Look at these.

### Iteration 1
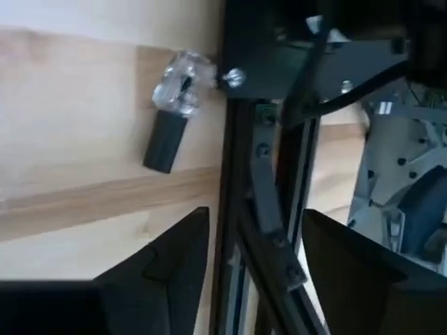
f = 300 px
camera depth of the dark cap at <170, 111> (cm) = 15.0

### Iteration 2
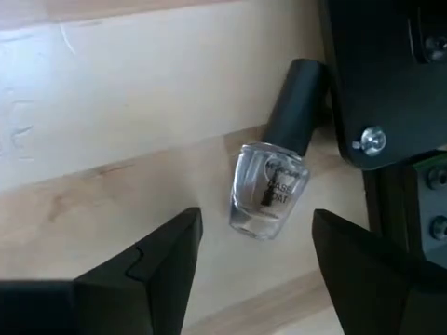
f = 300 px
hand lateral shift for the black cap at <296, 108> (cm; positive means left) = -1.4
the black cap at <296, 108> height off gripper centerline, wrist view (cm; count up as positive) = 3.9
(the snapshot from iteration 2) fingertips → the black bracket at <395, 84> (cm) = 6.8

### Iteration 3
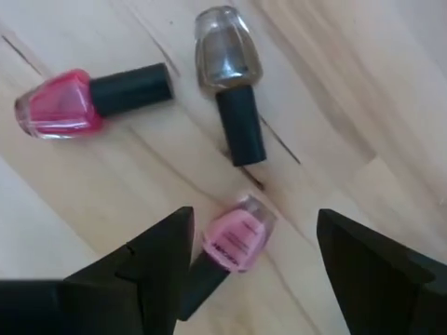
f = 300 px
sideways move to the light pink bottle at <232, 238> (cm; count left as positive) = 0.8
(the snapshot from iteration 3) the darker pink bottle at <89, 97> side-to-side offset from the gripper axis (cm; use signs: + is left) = 6.8

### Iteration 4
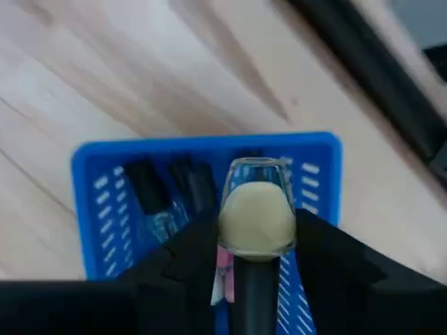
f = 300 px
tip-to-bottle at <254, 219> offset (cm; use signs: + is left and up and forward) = 0.2, 0.8, -1.3

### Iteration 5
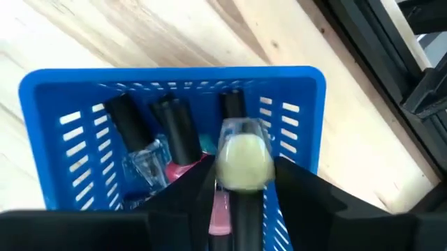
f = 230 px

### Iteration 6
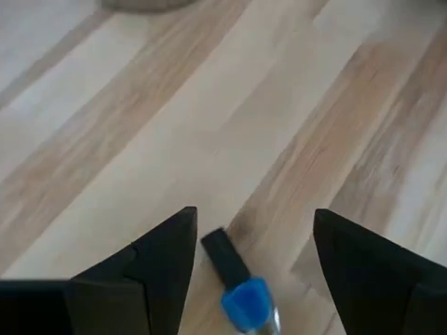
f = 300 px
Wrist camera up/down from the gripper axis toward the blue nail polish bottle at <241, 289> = down
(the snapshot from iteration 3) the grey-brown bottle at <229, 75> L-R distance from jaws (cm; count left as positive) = 0.9
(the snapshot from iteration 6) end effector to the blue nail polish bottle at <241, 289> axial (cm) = 3.3
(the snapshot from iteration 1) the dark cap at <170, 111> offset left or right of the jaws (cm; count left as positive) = 3.9
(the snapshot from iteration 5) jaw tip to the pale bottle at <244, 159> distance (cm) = 1.7
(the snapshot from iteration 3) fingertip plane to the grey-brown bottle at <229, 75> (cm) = 3.4
